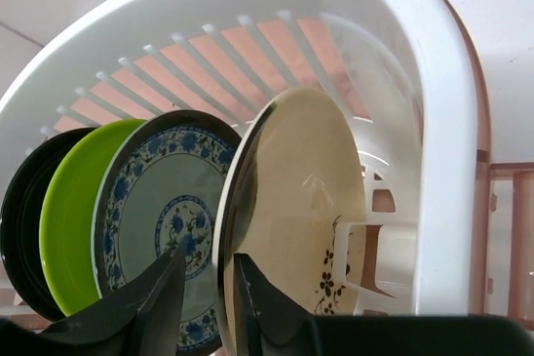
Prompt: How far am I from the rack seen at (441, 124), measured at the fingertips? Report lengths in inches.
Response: 3.6 in away.

